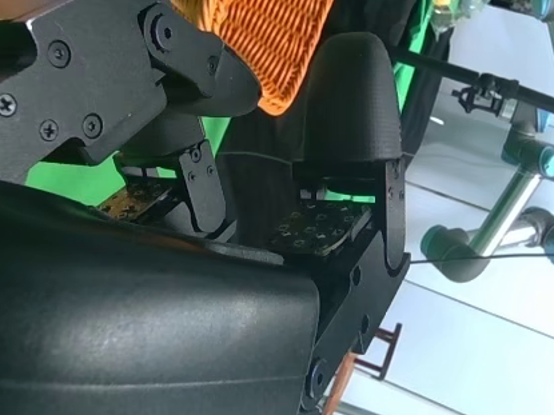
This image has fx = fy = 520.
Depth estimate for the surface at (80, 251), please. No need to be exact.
~0.07 meters
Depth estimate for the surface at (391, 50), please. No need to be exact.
~0.82 meters
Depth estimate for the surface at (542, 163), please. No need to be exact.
~1.25 meters
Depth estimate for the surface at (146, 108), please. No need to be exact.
~0.11 meters
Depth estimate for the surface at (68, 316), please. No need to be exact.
~0.07 meters
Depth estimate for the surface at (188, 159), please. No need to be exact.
~0.16 meters
